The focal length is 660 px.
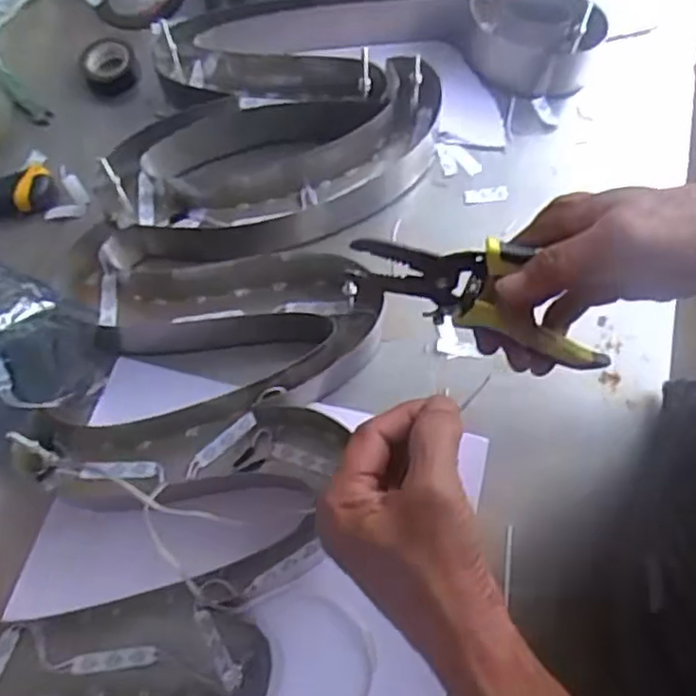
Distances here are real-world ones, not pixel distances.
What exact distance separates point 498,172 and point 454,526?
42.8 cm

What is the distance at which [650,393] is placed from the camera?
54.6cm

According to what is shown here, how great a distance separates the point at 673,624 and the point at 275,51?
61.7cm

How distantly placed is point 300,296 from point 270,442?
13.5 centimetres

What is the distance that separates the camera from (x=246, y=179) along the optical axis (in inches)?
24.48

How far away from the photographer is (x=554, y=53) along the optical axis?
24.90 inches

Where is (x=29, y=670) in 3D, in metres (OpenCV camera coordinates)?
(-0.225, 0.229, 0.468)

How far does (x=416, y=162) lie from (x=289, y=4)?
20.2cm

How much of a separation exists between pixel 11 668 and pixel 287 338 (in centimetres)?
31.5

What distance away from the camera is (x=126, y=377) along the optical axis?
53.3cm

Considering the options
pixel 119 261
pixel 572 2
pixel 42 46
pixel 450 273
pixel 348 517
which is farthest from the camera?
pixel 42 46

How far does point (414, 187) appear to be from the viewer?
2.033ft

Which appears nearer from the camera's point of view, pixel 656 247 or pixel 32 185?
pixel 656 247

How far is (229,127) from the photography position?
0.60m

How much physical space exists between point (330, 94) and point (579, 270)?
42.8 cm

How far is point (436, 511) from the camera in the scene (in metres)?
0.29

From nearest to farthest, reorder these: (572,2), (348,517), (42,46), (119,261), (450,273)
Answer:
(348,517), (450,273), (119,261), (572,2), (42,46)

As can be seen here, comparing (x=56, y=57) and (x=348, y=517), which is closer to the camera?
(x=348, y=517)

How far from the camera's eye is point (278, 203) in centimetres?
61.8

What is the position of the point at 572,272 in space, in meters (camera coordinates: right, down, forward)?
(0.109, -0.037, 0.320)

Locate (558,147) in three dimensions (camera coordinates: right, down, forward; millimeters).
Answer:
(203, -193, 636)

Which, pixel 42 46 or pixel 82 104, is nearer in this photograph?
pixel 82 104

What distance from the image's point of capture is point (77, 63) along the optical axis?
2.186ft
